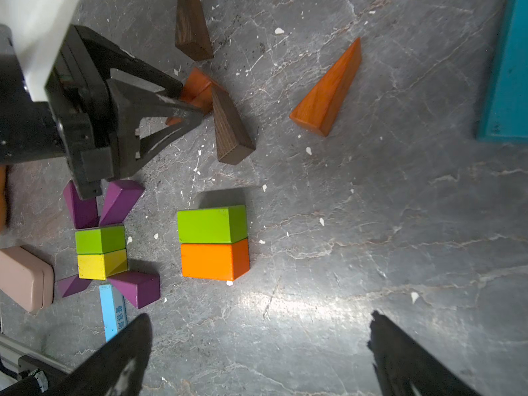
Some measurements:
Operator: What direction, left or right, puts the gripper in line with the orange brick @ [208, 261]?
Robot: Left.
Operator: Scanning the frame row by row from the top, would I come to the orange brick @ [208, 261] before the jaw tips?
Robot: Yes.
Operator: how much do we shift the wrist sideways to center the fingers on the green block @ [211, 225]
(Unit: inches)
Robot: 1.9 in left.
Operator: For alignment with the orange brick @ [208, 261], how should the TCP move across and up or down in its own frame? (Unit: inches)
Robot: 2.0 in left; 2.0 in down.
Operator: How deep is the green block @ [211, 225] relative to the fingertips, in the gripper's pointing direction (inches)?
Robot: 4.1 in.
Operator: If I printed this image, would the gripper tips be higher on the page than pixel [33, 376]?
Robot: Yes.
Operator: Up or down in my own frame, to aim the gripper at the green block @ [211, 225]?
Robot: Down.
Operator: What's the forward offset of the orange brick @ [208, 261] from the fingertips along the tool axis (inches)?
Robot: 3.6 in.
